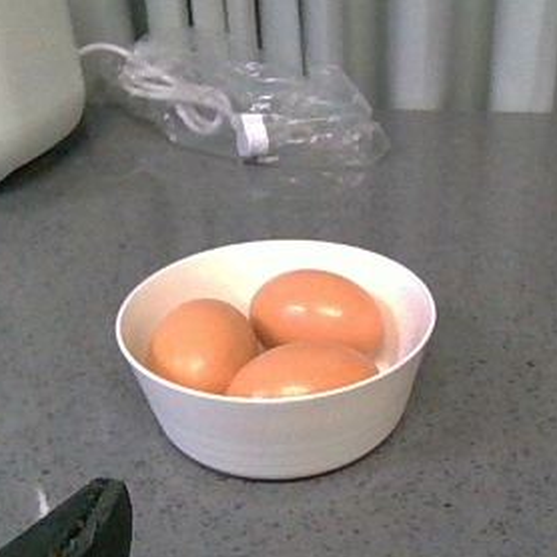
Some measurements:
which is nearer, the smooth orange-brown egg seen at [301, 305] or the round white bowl the round white bowl
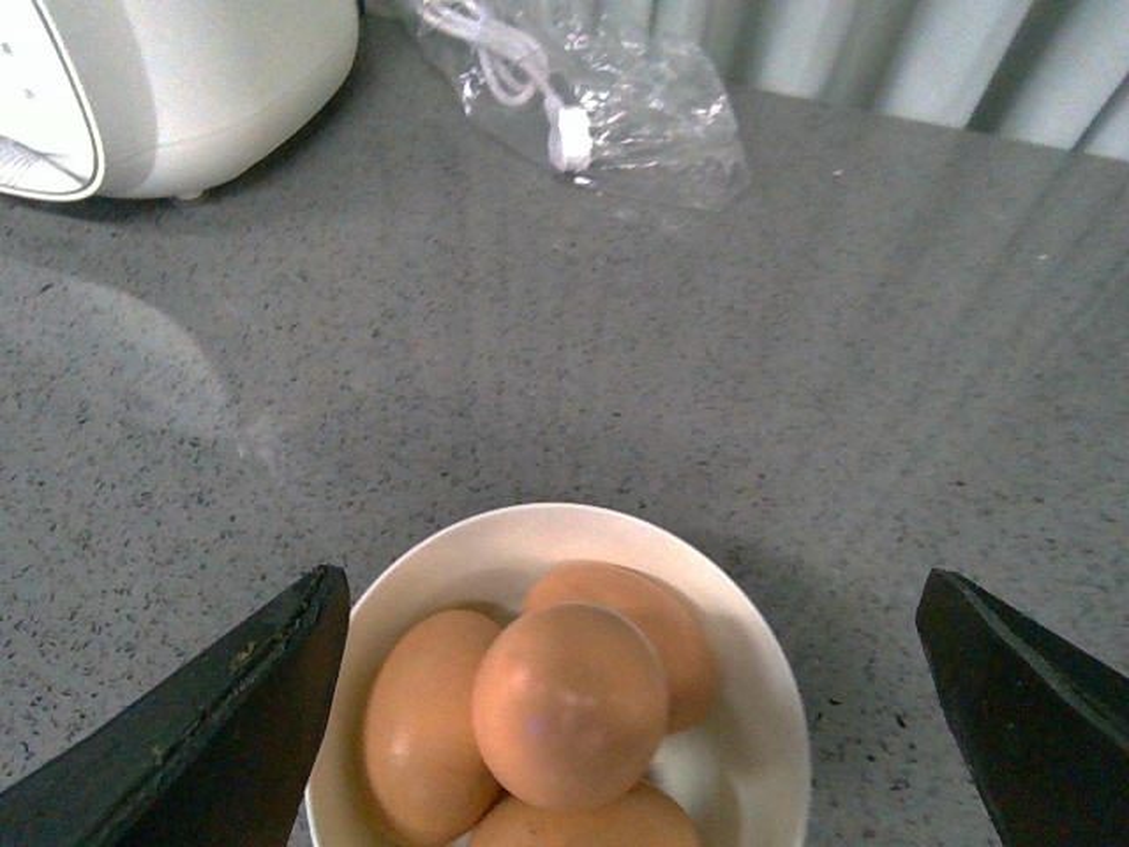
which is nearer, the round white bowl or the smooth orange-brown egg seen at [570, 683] the smooth orange-brown egg
